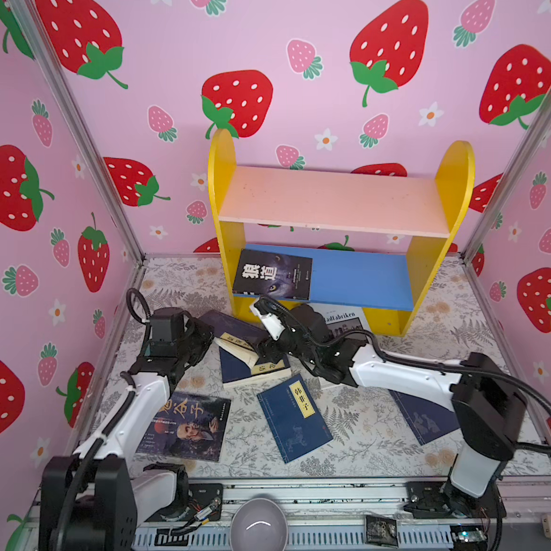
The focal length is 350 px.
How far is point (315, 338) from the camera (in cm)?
62.9
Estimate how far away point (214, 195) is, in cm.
70.8
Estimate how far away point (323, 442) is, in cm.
82.6
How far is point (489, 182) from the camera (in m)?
1.06
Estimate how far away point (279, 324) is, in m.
0.71
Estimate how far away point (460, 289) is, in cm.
115.5
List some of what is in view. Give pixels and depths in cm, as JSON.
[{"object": "yellow wooden bookshelf", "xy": [240, 197], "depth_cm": 79.3}, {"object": "dark portrait cover book", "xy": [192, 426], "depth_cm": 84.9}]
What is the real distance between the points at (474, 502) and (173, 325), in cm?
65.2
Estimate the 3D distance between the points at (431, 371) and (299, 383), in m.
0.45
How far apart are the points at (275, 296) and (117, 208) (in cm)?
59.5
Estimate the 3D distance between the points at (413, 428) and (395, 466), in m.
0.10
